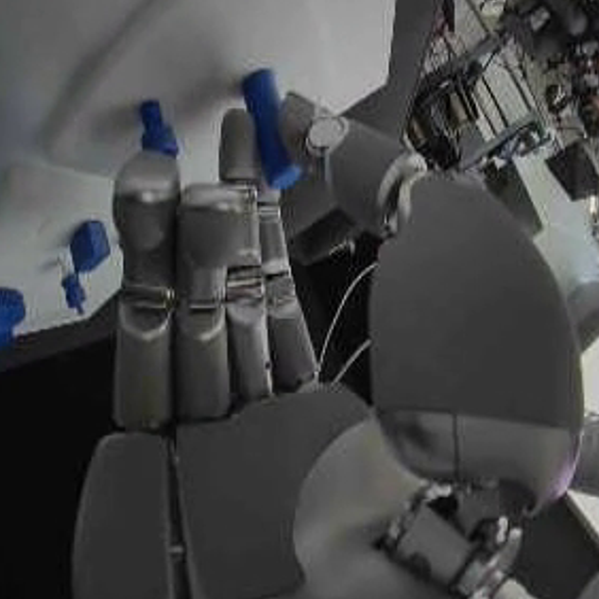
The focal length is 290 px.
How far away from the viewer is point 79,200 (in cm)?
12.0

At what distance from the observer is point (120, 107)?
85mm

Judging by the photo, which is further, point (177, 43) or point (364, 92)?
point (364, 92)

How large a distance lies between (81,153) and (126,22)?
5.6cm

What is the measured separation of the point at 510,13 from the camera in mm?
1267

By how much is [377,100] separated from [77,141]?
22.6cm

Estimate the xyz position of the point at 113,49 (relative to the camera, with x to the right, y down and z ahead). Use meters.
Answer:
(-0.062, -0.059, 0.064)

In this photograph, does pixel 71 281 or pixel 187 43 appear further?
pixel 71 281

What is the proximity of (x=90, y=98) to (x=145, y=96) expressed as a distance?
22 millimetres

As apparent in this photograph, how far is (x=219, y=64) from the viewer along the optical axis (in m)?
0.094

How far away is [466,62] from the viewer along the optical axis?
0.864 metres

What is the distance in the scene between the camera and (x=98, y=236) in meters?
0.135

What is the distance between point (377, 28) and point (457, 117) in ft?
4.328

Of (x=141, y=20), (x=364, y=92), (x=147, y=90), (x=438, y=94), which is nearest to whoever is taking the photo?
(x=141, y=20)

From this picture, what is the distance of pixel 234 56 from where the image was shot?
9.4 cm

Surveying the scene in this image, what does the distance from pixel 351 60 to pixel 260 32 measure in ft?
0.252

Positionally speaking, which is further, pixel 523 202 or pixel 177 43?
pixel 523 202

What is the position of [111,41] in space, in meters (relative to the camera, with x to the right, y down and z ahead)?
(-0.061, -0.060, 0.062)

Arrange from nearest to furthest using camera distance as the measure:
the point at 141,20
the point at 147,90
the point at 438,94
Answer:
the point at 141,20 < the point at 147,90 < the point at 438,94

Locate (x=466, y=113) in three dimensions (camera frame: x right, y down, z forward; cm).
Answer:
(77.4, -65.9, 103.9)

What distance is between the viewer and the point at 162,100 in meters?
0.094

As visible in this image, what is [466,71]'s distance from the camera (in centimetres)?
90.1

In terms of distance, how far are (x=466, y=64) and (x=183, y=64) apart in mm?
1287
